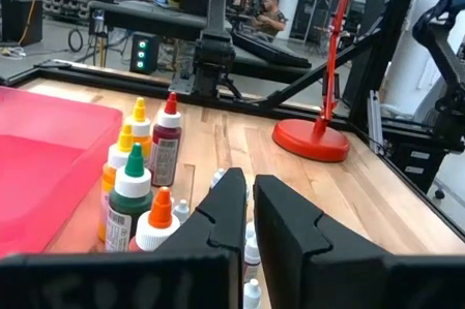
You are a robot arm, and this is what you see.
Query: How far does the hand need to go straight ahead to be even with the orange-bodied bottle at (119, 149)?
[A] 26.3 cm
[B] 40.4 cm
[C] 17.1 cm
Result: [C] 17.1 cm
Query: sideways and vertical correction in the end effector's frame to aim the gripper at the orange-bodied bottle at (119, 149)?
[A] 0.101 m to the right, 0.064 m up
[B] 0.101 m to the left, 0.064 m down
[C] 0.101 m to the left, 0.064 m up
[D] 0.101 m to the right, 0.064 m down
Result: [B] 0.101 m to the left, 0.064 m down
